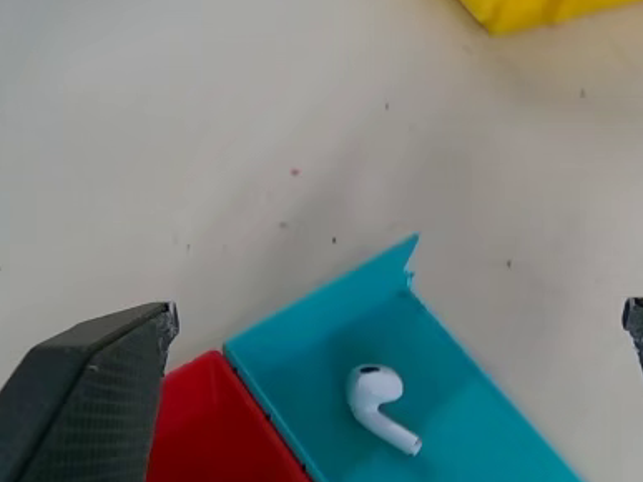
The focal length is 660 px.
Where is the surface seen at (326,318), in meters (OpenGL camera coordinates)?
(0.002, -0.026, -0.220)

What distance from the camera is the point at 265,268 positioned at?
0.251m

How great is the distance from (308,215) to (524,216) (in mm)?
94

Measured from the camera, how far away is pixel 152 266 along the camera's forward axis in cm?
24.9

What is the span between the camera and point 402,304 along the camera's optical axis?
241mm

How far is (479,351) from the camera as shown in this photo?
23.5 centimetres

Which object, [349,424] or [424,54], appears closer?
[349,424]

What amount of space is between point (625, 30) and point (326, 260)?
9.71 inches

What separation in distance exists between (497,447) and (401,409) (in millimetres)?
34

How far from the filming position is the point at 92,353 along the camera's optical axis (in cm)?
7.7

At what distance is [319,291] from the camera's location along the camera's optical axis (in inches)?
8.11

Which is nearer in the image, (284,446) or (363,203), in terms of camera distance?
(284,446)

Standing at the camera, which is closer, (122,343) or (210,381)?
(122,343)

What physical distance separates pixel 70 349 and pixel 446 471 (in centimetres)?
15.7

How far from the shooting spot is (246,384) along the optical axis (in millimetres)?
183

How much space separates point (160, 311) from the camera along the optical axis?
3.98 inches

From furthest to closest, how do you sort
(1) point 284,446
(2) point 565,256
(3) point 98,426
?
(2) point 565,256 > (1) point 284,446 > (3) point 98,426

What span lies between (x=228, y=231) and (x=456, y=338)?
0.317 ft

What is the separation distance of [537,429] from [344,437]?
0.222ft

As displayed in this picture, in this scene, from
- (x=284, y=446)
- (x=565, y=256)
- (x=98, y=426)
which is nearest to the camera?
(x=98, y=426)

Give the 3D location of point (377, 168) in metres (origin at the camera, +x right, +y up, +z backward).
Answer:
(0.025, 0.032, -0.289)

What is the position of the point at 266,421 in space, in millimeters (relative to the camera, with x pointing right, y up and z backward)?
(-15, -49, -180)

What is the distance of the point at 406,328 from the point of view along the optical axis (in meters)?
0.235
